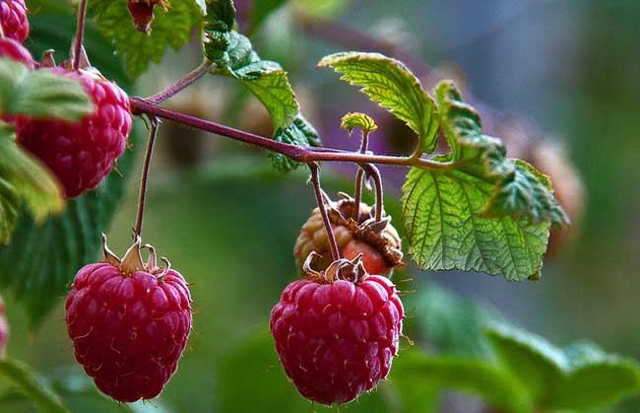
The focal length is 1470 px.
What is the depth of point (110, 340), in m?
0.233
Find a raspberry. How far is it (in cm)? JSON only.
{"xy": [128, 324], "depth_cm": 23.3}
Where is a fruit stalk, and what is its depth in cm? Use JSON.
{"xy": [146, 175], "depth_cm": 23.6}
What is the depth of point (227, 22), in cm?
24.0
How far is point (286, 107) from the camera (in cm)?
24.6
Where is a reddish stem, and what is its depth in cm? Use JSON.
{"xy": [283, 147], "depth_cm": 23.0}
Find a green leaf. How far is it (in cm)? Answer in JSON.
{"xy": [478, 202], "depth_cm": 24.5}
